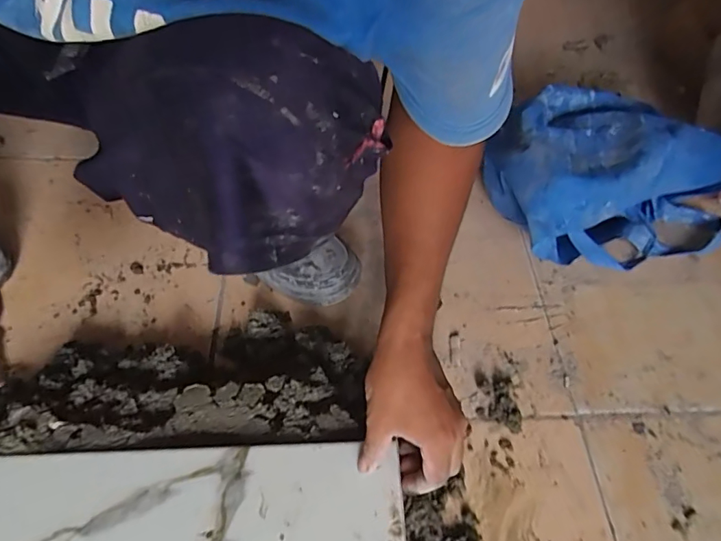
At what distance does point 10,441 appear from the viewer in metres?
0.417

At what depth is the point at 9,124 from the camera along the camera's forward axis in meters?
0.745

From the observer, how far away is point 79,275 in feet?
1.962

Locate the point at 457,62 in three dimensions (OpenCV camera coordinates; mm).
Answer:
(57, -120, 279)

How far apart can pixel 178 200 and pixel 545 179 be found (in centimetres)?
45.5

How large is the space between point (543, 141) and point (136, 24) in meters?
0.526

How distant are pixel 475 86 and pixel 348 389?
32.4cm

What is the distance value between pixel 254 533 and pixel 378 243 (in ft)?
1.233

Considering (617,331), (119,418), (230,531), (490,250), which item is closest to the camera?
(230,531)

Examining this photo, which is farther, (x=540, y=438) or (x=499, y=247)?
(x=499, y=247)

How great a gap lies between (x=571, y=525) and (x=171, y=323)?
1.546ft

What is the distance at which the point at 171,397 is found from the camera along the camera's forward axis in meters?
0.466

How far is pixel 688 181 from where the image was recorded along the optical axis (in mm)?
587

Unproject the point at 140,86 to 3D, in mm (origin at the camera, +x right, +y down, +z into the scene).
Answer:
(-104, -87, 235)

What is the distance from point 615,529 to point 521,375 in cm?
17.0

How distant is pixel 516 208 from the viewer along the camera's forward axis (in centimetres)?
58.9

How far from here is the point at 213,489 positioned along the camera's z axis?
0.398m

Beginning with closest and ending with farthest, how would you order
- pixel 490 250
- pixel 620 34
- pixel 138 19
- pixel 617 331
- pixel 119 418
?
pixel 138 19, pixel 119 418, pixel 617 331, pixel 490 250, pixel 620 34

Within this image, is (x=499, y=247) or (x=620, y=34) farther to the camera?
(x=620, y=34)

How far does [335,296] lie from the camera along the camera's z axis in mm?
563

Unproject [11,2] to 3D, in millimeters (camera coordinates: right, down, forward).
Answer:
(-197, -151, 285)

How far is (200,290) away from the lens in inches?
23.33

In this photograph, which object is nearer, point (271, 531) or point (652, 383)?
point (271, 531)
